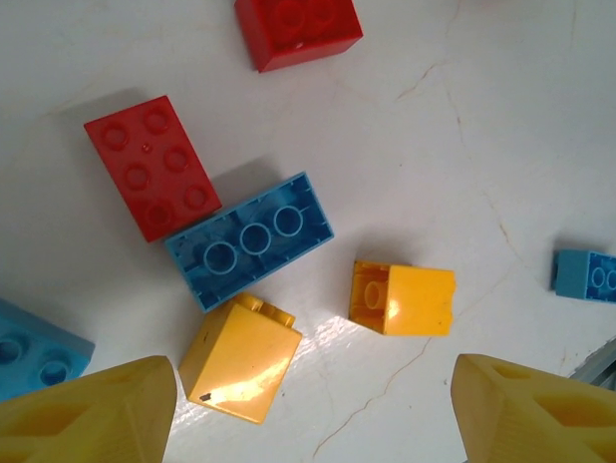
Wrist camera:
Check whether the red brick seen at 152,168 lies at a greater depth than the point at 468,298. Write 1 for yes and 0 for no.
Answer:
0
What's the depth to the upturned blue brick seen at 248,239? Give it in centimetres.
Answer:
Looking through the camera, the upturned blue brick seen at 248,239 is about 16.1 centimetres away.
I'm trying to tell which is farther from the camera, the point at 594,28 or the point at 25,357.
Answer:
Between the point at 594,28 and the point at 25,357, the more distant from the lens is the point at 594,28.
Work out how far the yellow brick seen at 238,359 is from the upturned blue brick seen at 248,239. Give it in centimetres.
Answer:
The distance from the yellow brick seen at 238,359 to the upturned blue brick seen at 248,239 is 4.7 centimetres.
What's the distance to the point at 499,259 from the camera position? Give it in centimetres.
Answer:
The picture puts the point at 499,259 at a depth of 24.6 centimetres.
